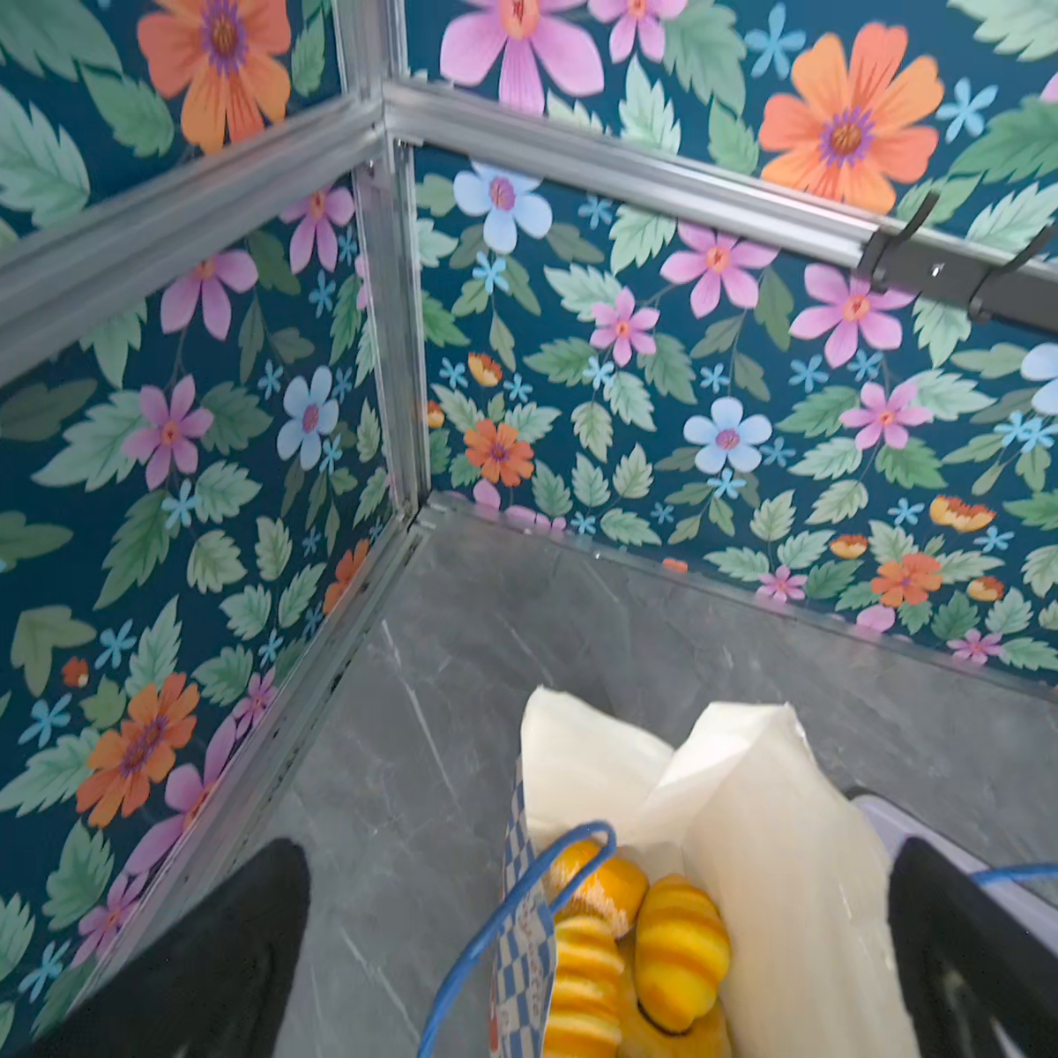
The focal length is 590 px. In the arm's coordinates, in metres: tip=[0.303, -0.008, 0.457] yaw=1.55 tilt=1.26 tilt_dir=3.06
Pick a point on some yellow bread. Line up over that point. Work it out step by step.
Yellow bread: at (679, 923)
Where the gripper would land: below the picture
Error right in the picture: about 0.118 m
Error up in the picture: about 0.078 m
Picture right, in the arm's axes = (cos(yaw), sin(yaw)) = (cos(1.55), sin(1.55)) = (0.021, 1.000)
Picture up, in the arm's axes = (-sin(yaw), cos(yaw)) = (-1.000, 0.021)
Move = error right * picture right + error up * picture up = 0.118 * (0.021, 1.000) + 0.078 * (-1.000, 0.021) = (-0.076, 0.120) m
New position = tip + move = (0.303, -0.008) + (-0.076, 0.120) = (0.227, 0.112) m
Distance to move = sqrt((-0.076)^2 + 0.120^2) = 0.142 m
Already lined up (within 0.02 m)? 0.142 >= 0.02, so no
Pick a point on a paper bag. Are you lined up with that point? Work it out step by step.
Paper bag: at (762, 817)
Where the gripper would land: below the picture
Error right in the picture: about 0.143 m
Error up in the picture: about 0.106 m
Picture right, in the arm's axes = (cos(yaw), sin(yaw)) = (cos(1.55), sin(1.55)) = (0.021, 1.000)
Picture up, in the arm's axes = (-sin(yaw), cos(yaw)) = (-1.000, 0.021)
Move = error right * picture right + error up * picture up = 0.143 * (0.021, 1.000) + 0.106 * (-1.000, 0.021) = (-0.103, 0.145) m
New position = tip + move = (0.303, -0.008) + (-0.103, 0.145) = (0.200, 0.137) m
Distance to move = sqrt((-0.103)^2 + 0.145^2) = 0.178 m
Lined up (within 0.02 m)? 0.178 >= 0.02, so no
